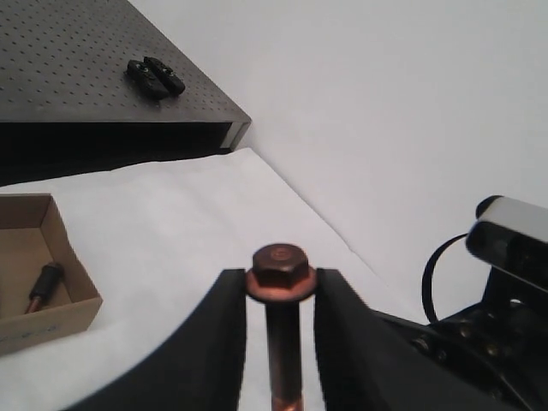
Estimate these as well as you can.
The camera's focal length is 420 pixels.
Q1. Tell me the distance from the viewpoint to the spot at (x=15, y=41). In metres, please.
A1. I'd say 0.625 m.

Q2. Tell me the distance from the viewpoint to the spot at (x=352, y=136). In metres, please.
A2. I'd say 0.799 m.

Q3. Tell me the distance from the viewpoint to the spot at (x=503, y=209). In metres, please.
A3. I'd say 0.188 m.

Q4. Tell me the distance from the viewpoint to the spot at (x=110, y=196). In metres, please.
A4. I'd say 0.581 m.

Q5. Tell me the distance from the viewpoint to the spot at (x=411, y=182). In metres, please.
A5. I'd say 0.754 m.

